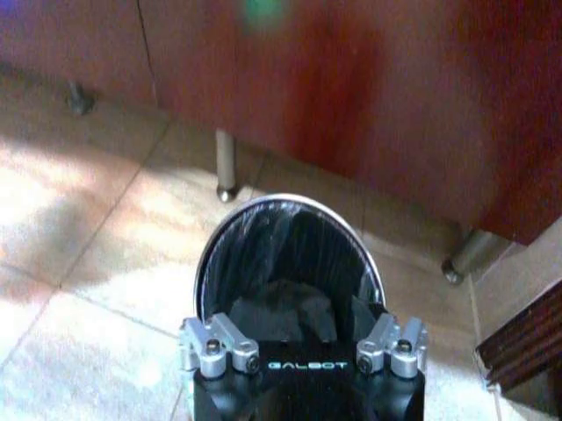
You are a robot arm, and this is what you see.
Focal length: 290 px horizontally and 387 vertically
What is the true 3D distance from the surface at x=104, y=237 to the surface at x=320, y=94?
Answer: about 20.9 inches
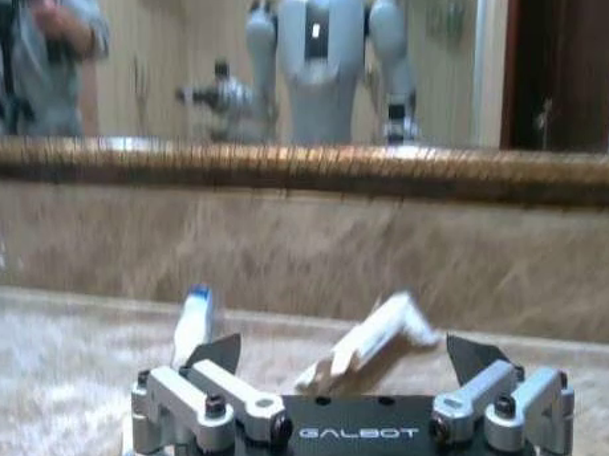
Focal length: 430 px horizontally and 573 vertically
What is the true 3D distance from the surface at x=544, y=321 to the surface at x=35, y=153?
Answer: about 27.5 inches
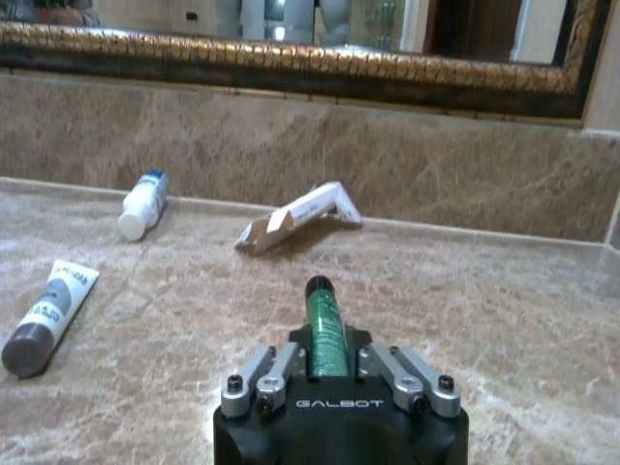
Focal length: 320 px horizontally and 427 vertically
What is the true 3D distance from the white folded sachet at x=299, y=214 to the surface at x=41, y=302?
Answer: about 8.9 inches
